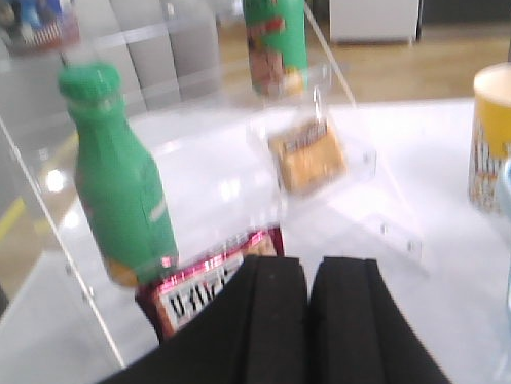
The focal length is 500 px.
Depth-wise, of the green plastic bottle and the white counter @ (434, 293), the nearer is the green plastic bottle.
The longest side of the green plastic bottle is approximately 0.193 m.
The black label is at a depth of 0.445 m.
